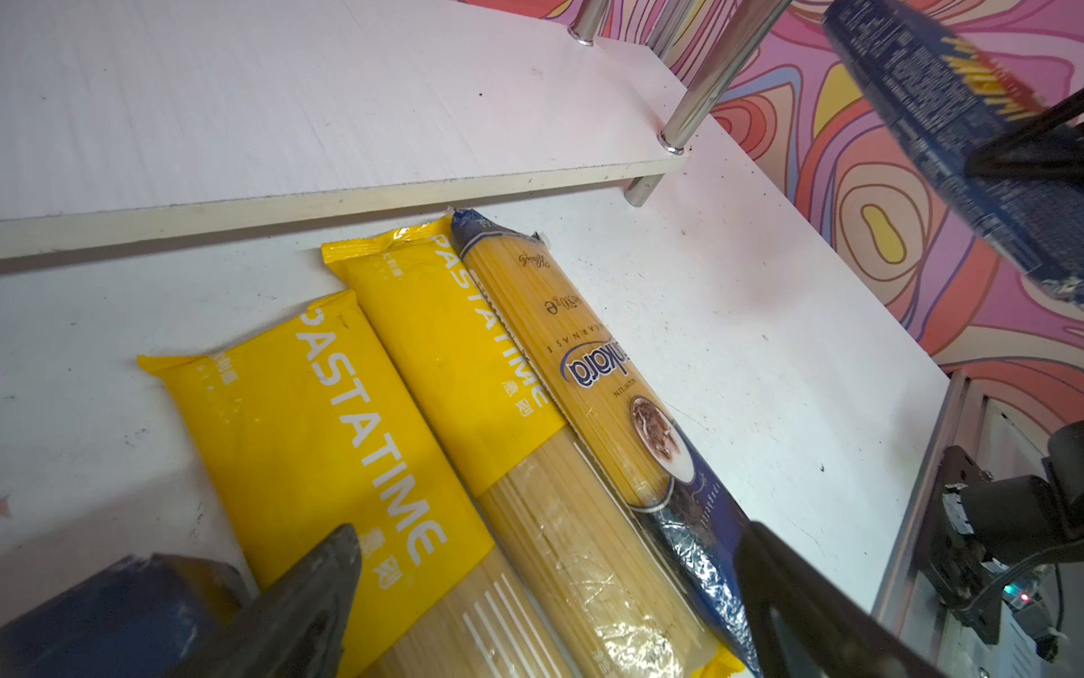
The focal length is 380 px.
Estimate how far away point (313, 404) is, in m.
0.170
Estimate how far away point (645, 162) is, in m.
0.334
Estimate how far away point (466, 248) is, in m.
0.246
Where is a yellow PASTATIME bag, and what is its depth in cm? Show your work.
Location: (322, 453)
Endpoints: (250, 340), (411, 625)
Size in the image = √((411 - 250)² + (625 - 340)²) = 327 px
Physical size ≈ 13.6 cm
Depth = focal length · physical size / size in the image = 380 · 13.6 / 327 = 15.8 cm
